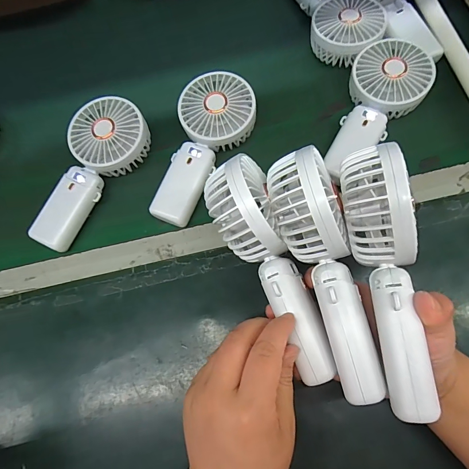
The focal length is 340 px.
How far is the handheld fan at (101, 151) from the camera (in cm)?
39.2
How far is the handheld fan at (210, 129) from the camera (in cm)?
38.4
